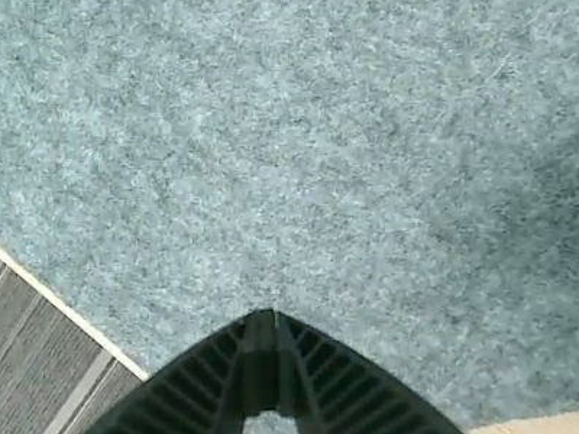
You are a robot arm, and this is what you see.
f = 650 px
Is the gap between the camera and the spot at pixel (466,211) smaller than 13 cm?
No
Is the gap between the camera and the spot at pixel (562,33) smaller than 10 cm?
No
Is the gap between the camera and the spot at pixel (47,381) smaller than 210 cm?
Yes
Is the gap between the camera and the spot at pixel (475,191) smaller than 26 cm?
Yes
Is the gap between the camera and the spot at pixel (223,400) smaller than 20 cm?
Yes
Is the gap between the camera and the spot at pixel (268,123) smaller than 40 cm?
Yes
